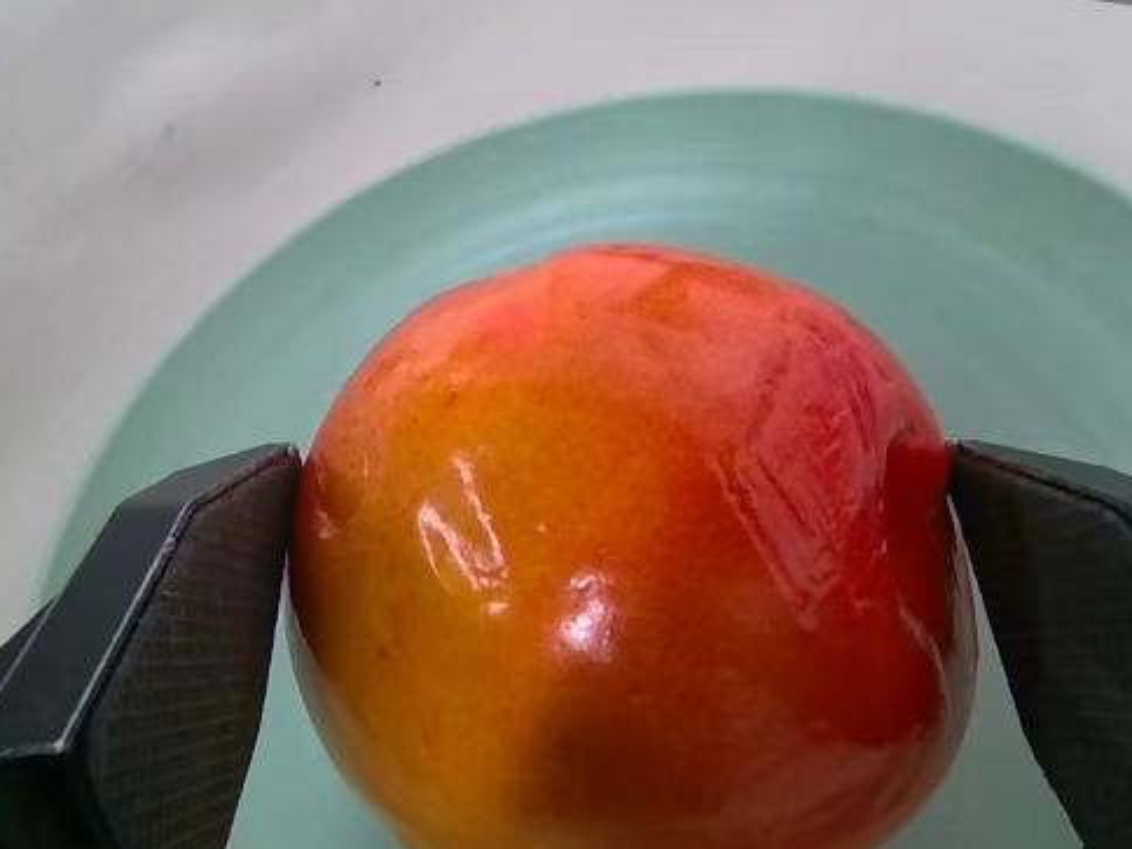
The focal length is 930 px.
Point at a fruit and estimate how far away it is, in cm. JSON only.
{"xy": [630, 578], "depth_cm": 7.4}
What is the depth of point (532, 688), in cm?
7.4
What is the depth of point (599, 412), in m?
0.08
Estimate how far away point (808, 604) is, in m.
0.08
